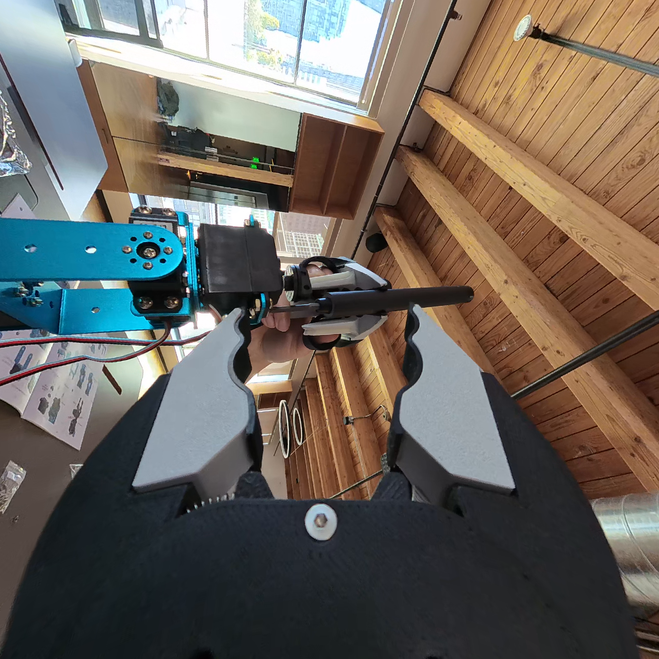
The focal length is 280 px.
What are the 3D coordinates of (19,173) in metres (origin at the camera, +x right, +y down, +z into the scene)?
(-0.472, -0.238, 0.420)

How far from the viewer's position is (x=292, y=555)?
0.151 feet

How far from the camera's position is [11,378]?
25.1 centimetres

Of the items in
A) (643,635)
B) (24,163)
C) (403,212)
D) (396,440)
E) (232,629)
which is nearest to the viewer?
(232,629)

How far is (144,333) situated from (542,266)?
3.333 meters

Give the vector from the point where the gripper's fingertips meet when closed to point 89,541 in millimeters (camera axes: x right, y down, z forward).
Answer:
(-44, 54, -101)

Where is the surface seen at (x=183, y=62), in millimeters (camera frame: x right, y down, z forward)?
(-1264, -2317, 2398)

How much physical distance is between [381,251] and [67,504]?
4.275 metres

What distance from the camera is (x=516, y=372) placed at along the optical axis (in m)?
2.162

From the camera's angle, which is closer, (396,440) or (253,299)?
(396,440)

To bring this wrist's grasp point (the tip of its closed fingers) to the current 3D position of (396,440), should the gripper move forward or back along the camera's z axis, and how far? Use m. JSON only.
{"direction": "back", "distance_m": 0.080}

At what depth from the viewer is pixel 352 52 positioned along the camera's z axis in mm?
2641

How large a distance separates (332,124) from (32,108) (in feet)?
7.952

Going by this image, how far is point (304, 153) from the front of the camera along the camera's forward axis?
2.964 m

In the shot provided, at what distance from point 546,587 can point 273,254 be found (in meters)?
0.153

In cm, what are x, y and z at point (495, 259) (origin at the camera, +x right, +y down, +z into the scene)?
(120.8, -50.5, 200.8)

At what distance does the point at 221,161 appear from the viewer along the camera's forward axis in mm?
2638

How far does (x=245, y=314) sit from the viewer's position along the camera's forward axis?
0.403 feet

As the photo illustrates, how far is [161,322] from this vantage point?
6.03 inches

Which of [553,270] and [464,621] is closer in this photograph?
[464,621]

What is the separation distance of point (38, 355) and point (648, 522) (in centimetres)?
183.0

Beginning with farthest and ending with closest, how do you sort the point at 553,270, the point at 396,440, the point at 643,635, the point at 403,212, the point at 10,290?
the point at 403,212 > the point at 553,270 > the point at 643,635 > the point at 10,290 > the point at 396,440

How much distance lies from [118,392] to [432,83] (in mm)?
3614

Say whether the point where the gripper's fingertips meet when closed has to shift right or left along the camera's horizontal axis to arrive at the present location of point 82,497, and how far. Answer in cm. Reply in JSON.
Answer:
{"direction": "left", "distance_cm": 5.1}

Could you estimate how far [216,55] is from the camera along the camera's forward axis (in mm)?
2513

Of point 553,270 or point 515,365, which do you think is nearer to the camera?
point 553,270

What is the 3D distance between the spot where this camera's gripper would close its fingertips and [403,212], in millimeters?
3868
